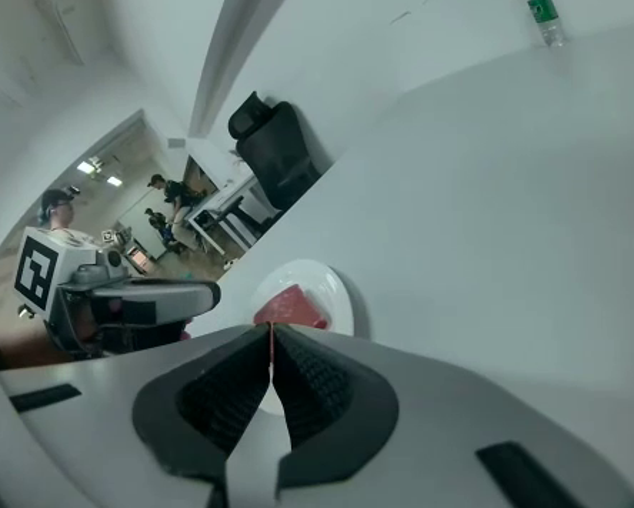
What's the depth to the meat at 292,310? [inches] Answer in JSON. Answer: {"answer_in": 7.9}
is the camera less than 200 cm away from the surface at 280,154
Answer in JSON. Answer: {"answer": true}
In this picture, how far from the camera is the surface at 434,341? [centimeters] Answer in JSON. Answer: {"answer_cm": 13.3}
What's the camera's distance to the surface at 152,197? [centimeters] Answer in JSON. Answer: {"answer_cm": 337.7}
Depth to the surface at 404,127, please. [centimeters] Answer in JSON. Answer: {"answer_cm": 41.6}
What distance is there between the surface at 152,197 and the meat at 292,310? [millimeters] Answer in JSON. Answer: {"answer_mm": 4649}
